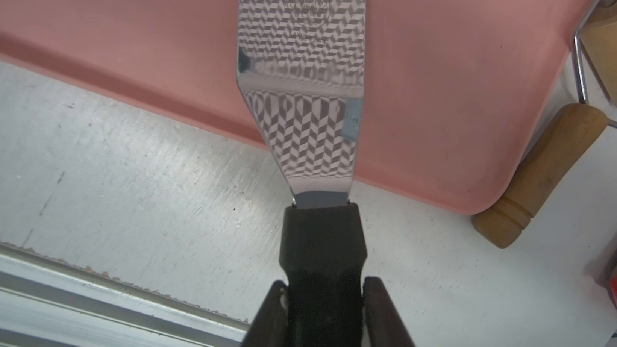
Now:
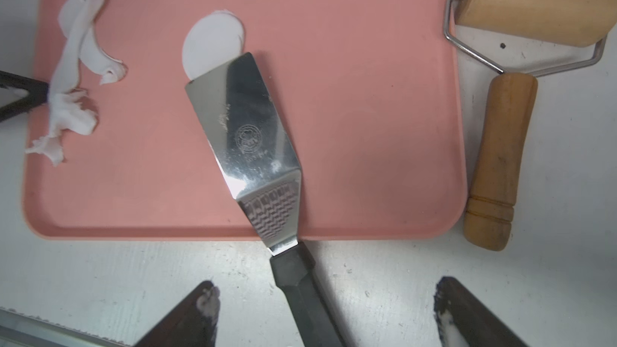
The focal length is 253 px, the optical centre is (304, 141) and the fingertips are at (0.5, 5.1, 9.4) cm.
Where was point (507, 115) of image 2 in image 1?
[575, 145]
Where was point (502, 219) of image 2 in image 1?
[521, 227]
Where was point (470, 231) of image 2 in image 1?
[490, 226]
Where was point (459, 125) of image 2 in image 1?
[533, 125]
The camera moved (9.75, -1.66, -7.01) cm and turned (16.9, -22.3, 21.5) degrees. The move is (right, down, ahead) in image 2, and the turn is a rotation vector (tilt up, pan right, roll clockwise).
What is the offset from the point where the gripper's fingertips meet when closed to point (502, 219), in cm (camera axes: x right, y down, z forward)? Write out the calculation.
Same point in image 1: (521, 227)
Lens distortion: small
With the camera's turn undone = (521, 227) rotated by (-16.9, 22.3, -21.5) degrees = (940, 221)
Shift in x = 940 - 502 = 438 px
Pixels from centre = 940 - 304 = 636 px
Depth = (focal length * move right - pixels from centre * move ahead) / shift = (253 * 9.75 - 636 * (-7.01)) / 438 = (2466.75 - (-4458.36)) / 438 = 6925.11 / 438 = 15.8 cm
Right of the camera ≈ 12.4 cm
Down from the camera ≈ 4.5 cm
From the fingertips = (right, down, depth) - fingertips = (12.4, 4.5, 15.8) - (0.5, 5.1, 9.4) = (11.9, -0.6, 6.4) cm
Is that point where the fingertips would close? no
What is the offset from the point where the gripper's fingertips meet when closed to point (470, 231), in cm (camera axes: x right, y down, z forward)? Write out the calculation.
Same point in image 1: (490, 226)
Lens distortion: small
With the camera's turn undone = (490, 226) rotated by (-16.9, 22.3, -21.5) degrees = (844, 237)
Shift in x = 844 - 470 = 374 px
Pixels from centre = 844 - 304 = 540 px
Depth = (focal length * move right - pixels from centre * move ahead) / shift = (253 * 9.75 - 540 * (-7.01)) / 374 = (2466.75 - (-3785.4)) / 374 = 6252.15 / 374 = 16.7 cm
Right of the camera ≈ 10.9 cm
Down from the camera ≈ 5.5 cm
From the fingertips = (right, down, depth) - fingertips = (10.9, 5.5, 16.7) - (0.5, 5.1, 9.4) = (10.4, 0.4, 7.3) cm
Is that point where the fingertips would close? no
